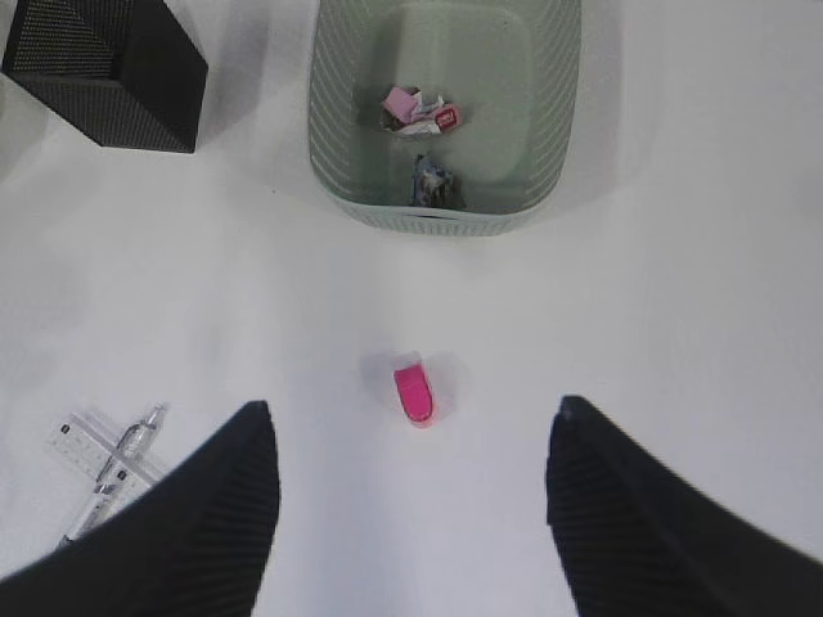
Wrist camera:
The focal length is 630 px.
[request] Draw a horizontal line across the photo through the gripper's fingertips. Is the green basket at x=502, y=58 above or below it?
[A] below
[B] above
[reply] [B] above
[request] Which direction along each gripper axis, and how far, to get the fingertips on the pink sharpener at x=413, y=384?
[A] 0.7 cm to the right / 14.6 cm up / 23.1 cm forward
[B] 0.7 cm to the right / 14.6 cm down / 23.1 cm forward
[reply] [B] 0.7 cm to the right / 14.6 cm down / 23.1 cm forward
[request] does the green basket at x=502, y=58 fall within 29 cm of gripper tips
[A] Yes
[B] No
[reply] [B] No
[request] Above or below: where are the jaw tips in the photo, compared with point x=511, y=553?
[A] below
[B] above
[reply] [B] above
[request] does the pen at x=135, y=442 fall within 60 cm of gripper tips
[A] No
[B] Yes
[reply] [B] Yes
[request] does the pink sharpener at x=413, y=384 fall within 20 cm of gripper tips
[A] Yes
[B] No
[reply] [B] No
